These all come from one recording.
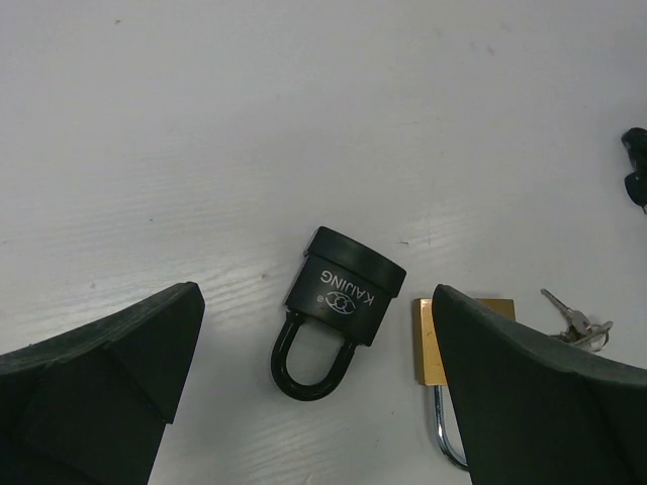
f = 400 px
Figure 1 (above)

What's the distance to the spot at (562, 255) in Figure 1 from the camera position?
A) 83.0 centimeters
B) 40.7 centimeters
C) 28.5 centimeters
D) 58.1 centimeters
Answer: C
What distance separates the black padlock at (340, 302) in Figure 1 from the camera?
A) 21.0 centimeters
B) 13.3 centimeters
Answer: A
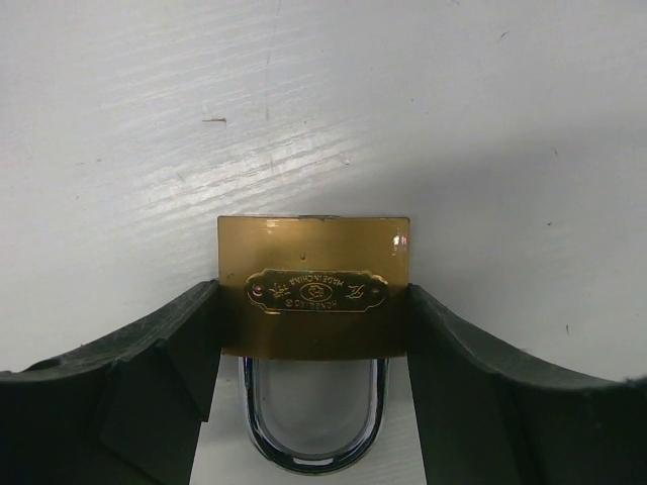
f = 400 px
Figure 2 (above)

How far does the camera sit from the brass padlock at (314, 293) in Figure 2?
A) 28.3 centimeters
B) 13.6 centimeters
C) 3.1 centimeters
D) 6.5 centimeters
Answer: B
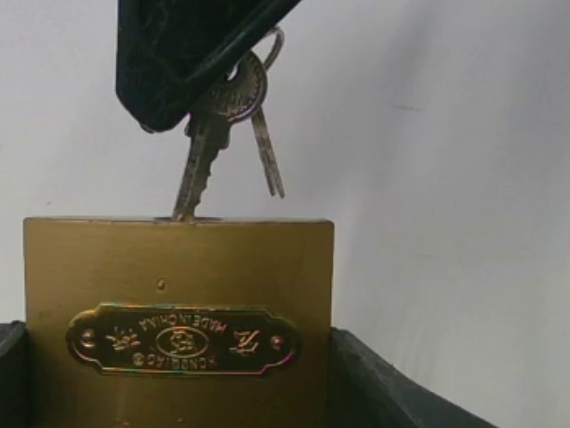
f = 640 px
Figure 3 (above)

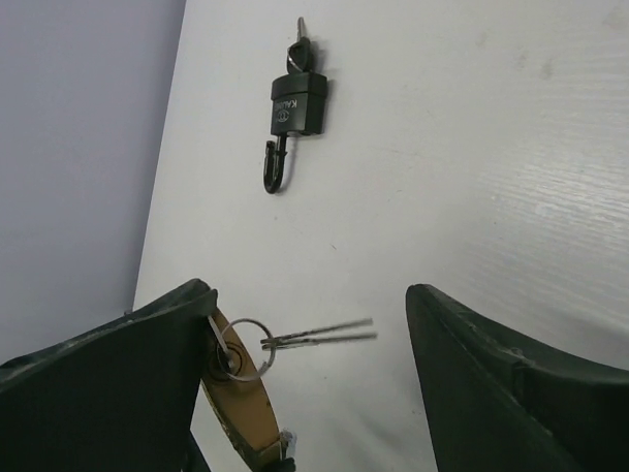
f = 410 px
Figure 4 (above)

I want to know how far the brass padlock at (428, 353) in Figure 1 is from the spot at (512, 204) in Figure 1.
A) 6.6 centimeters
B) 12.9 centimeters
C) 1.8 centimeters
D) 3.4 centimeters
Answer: B
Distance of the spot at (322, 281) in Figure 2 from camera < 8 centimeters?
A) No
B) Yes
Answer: A
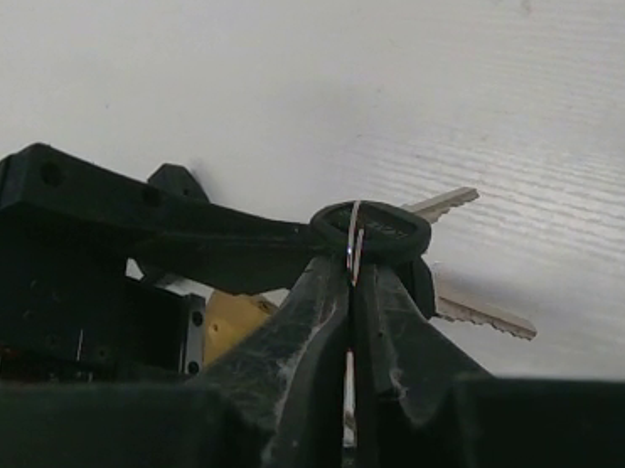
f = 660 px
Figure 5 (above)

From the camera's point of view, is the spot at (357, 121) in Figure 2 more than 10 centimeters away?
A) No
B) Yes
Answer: B
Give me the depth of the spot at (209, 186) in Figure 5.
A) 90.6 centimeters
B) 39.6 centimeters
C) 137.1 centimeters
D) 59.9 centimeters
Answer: B
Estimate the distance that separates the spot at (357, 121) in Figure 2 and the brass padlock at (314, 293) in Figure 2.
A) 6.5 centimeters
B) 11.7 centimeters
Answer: A
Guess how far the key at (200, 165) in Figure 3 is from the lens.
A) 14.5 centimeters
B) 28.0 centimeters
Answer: A
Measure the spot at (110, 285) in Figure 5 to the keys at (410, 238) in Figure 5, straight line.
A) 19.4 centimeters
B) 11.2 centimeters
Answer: B
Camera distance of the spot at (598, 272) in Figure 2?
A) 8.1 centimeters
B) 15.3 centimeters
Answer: B
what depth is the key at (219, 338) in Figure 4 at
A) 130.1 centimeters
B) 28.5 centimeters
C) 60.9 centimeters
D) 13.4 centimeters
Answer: D
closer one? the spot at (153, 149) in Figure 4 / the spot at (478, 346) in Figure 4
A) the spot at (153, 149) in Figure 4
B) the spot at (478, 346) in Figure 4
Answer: B
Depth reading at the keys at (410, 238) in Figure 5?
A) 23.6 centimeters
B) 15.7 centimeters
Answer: B
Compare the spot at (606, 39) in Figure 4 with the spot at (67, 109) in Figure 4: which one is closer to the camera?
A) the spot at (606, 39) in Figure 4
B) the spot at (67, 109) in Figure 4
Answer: A
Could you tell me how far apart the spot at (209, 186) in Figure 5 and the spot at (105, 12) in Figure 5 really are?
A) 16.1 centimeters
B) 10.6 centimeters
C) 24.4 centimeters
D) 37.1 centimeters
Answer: A
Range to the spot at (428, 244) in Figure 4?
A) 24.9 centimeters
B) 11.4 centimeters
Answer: A
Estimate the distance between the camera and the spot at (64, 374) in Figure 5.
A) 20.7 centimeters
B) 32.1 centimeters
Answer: A
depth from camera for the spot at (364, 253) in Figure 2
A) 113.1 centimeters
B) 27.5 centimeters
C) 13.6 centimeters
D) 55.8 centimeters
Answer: C
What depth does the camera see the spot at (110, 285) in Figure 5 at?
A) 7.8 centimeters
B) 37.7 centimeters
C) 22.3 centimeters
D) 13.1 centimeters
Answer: C
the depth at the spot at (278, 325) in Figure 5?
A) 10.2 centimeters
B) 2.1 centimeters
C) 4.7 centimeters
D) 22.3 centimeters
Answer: A
